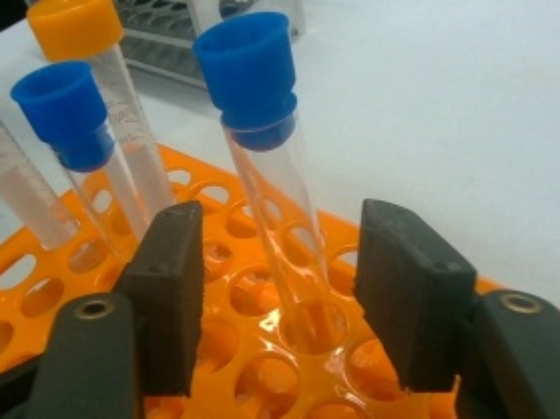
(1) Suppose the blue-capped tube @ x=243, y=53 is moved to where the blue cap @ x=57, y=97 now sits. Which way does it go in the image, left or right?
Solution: Left
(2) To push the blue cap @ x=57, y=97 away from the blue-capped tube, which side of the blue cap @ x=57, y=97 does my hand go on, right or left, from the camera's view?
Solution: Right
